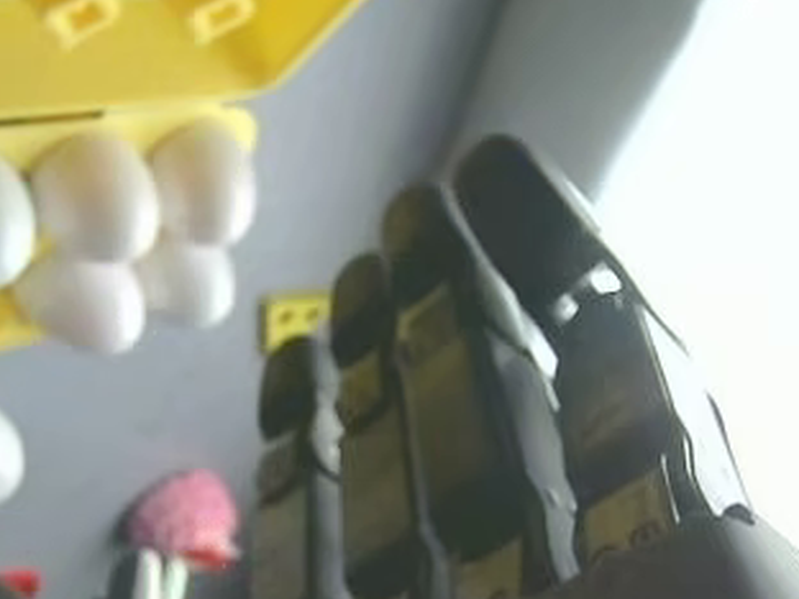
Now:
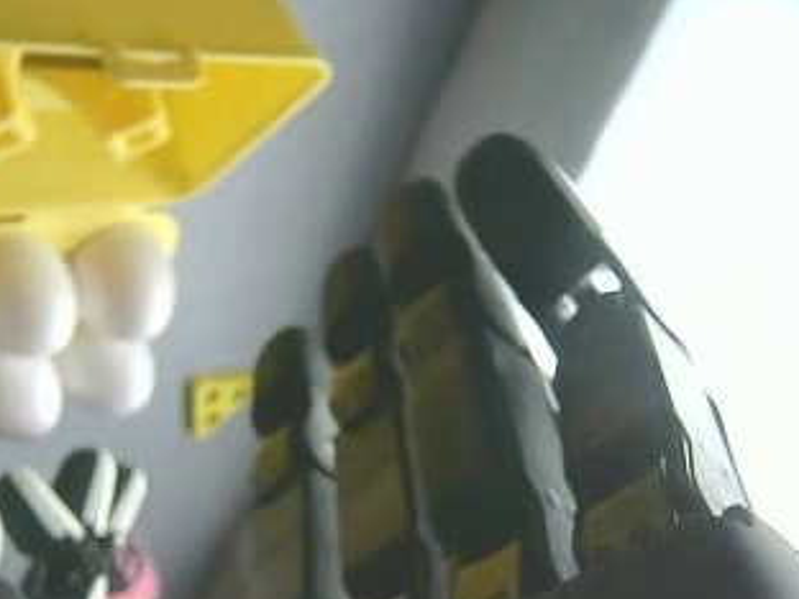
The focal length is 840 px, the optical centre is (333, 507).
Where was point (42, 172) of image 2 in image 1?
[122, 59]
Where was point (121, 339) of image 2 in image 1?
[202, 244]
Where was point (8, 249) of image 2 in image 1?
[89, 149]
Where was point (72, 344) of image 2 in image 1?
[155, 250]
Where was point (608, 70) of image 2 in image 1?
out of view
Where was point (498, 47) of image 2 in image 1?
out of view
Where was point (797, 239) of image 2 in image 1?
out of view
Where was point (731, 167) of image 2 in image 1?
out of view
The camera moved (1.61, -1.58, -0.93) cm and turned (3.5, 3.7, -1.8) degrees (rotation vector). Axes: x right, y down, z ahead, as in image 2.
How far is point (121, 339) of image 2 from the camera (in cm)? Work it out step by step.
Match in image 1: (202, 244)
Lens distortion: small
With the camera's turn undone = (202, 244) rotated by (-3.5, -3.7, 1.8) degrees = (156, 292)
Parallax in y = 292 - 339 = -47 px
Pixels from centre = 292 - 507 = -215 px
Depth = (focal length × move down - pixels from centre × move ahead) / parallax = (840 × (-1.58) - (-215) × (-0.93)) / (-47) = (-1327.2 - 199.95) / (-47) = -1527.15 / (-47) = 32.5 cm
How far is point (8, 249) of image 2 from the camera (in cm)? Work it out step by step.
Match in image 1: (89, 149)
Lens distortion: small
With the camera's turn undone = (89, 149) rotated by (-3.5, -3.7, 1.8) degrees = (46, 193)
Parallax in y = 193 - 249 = -56 px
Pixels from centre = 193 - 507 = -314 px
Depth = (focal length × move down - pixels from centre × move ahead) / parallax = (840 × (-1.58) - (-314) × (-0.93)) / (-56) = (-1327.2 - 292.02) / (-56) = -1619.22 / (-56) = 28.9 cm
